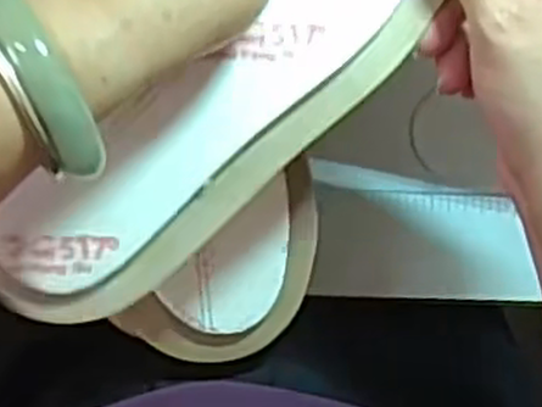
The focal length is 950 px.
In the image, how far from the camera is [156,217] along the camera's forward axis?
1.158 ft

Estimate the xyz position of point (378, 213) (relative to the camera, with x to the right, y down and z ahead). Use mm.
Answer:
(59, 6, 517)

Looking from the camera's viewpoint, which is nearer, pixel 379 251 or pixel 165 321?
pixel 165 321

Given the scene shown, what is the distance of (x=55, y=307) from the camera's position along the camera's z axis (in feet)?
1.183

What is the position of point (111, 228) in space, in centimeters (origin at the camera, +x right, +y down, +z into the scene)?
(-5.9, 0.9, 35.4)

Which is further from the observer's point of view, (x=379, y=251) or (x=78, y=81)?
(x=379, y=251)

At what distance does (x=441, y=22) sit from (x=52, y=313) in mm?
182

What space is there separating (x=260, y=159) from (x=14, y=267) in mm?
99

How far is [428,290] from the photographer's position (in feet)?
1.665

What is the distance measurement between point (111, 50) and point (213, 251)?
6.22 inches

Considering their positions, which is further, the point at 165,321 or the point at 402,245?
the point at 402,245

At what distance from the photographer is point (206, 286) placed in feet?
1.394

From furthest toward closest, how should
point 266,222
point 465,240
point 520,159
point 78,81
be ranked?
point 465,240, point 266,222, point 520,159, point 78,81

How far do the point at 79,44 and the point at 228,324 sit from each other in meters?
0.188

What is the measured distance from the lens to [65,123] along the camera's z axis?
27.9 centimetres

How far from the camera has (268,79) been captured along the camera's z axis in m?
0.345

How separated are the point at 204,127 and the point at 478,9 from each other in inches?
4.22

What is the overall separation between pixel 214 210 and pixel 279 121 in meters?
0.041

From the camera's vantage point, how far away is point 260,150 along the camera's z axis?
1.150ft

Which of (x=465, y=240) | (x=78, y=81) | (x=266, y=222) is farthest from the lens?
(x=465, y=240)

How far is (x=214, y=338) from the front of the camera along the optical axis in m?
0.432

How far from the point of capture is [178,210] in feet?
1.157

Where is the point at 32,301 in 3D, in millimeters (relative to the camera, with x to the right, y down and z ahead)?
(-89, 36, 360)
